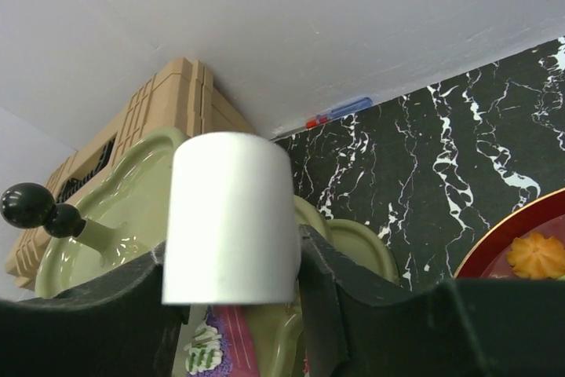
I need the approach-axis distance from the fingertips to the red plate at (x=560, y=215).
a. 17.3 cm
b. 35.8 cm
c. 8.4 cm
c. 8.4 cm
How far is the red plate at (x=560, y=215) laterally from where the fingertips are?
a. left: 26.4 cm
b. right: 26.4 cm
b. right: 26.4 cm
